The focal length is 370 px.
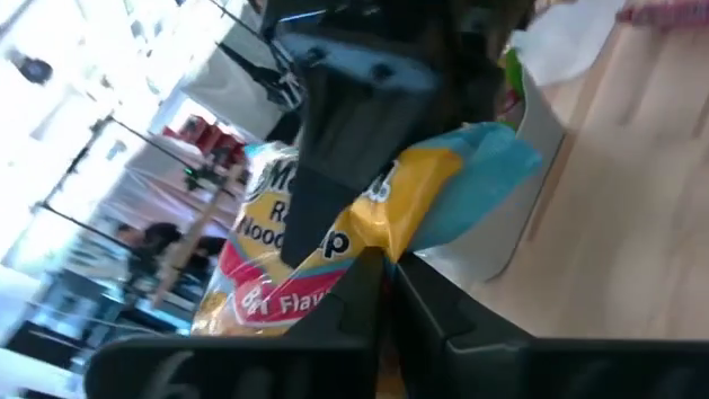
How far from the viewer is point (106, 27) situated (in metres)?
3.718

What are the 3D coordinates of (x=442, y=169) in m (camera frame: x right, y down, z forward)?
(0.024, -0.008, 0.098)

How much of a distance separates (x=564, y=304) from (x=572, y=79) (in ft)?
0.834

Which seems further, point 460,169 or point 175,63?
point 175,63

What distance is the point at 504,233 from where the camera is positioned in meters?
0.309

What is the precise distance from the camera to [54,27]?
352.4cm

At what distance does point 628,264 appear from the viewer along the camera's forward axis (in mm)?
242

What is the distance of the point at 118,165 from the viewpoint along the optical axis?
3.608 meters

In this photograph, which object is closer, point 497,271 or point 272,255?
point 272,255

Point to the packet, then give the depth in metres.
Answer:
(389, 246), 0.096 metres

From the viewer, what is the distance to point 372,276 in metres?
0.083

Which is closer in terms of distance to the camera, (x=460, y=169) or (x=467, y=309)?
(x=467, y=309)

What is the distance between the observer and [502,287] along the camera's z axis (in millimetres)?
311

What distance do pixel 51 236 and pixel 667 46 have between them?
4.408 m

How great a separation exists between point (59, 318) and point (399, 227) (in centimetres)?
390.0

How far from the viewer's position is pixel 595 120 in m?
0.333

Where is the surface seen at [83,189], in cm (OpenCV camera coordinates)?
(-261.7, -9.3, 350.4)

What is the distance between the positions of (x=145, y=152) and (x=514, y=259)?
404.6 cm
